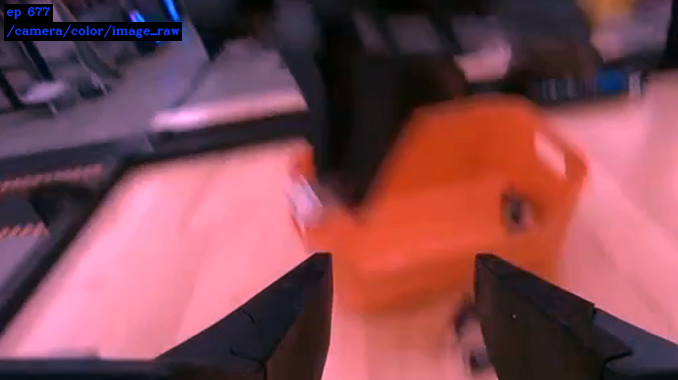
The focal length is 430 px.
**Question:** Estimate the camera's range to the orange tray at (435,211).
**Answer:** roughly 37.9 cm

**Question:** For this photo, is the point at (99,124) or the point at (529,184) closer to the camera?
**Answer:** the point at (529,184)

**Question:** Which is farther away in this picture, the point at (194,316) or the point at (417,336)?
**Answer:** the point at (194,316)

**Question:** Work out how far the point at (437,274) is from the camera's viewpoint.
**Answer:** roughly 28.9 cm

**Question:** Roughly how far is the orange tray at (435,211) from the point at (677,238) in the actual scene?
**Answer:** roughly 18.4 cm

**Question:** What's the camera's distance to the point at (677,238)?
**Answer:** roughly 30.1 cm

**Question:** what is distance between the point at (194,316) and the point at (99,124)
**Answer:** roughly 343.7 cm

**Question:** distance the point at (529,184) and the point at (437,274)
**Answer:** roughly 12.9 cm

